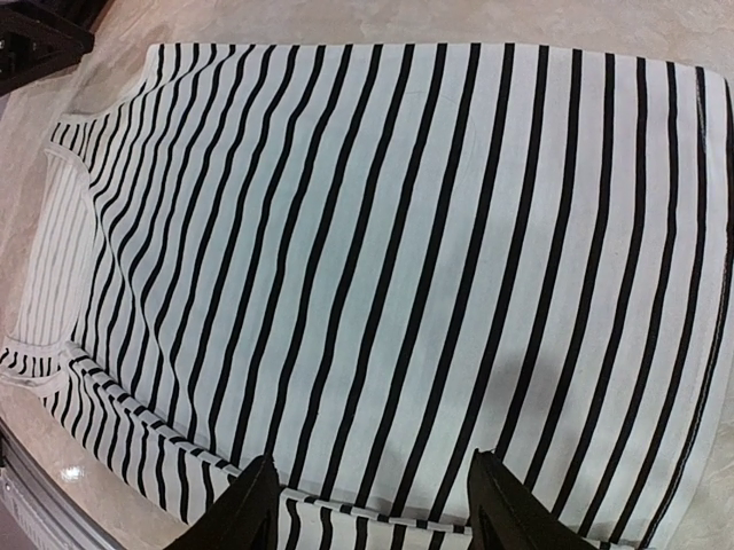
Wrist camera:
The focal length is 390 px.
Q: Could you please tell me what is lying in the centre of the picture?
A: A striped sleeveless top
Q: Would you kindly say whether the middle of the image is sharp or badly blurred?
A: Fairly sharp
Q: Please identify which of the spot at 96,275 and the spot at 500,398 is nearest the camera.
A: the spot at 500,398
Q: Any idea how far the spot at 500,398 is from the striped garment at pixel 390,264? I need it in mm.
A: 80 millimeters
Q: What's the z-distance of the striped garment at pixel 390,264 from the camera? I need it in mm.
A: 184 millimeters
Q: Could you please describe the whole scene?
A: A white sleeveless top with black stripes lies on a pale, mottled surface, with its neckline towards the left and one side folded over along the bottom. Two dark gripper fingers reach in from the bottom edge, and another dark object shows at the top left corner.
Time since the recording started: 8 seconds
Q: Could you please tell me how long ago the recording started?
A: The recording started 8 seconds ago.
